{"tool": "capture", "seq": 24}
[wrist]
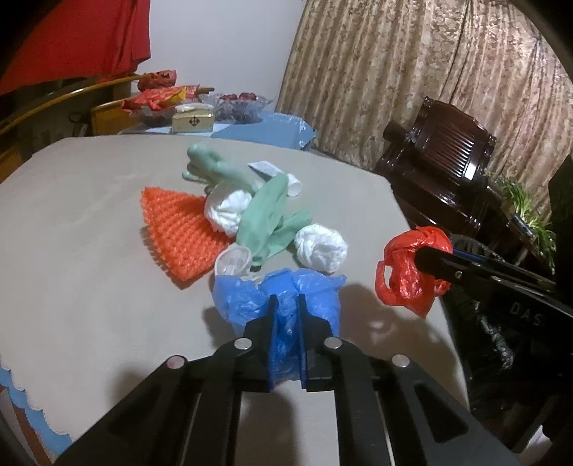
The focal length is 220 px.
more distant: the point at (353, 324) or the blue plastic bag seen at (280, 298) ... point at (353, 324)
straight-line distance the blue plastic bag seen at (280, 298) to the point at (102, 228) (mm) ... 253
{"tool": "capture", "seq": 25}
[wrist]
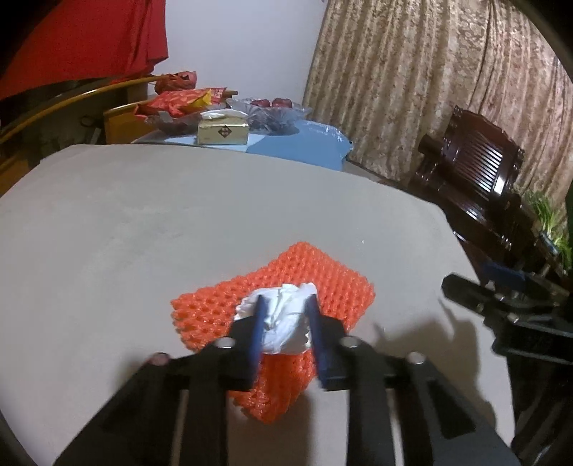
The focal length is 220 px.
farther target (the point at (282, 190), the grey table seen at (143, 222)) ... point at (282, 190)
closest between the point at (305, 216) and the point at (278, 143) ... point at (305, 216)
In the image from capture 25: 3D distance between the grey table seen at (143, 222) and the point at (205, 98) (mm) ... 484
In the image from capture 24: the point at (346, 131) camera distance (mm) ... 1939
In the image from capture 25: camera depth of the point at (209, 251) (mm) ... 215
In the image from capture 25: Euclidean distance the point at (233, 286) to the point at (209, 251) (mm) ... 63
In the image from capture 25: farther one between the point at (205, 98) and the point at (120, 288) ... point at (205, 98)
